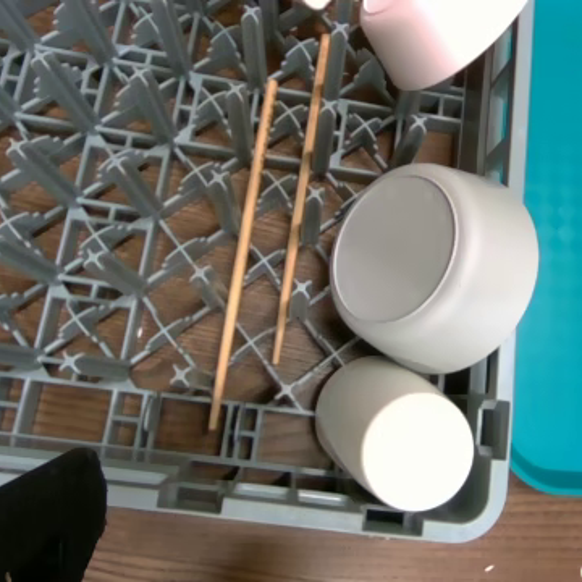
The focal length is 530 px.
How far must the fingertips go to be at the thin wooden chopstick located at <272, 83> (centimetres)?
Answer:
Approximately 32.8 cm.
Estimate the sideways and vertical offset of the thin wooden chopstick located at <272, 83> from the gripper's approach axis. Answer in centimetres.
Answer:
6.0 cm left, then 4.3 cm up.
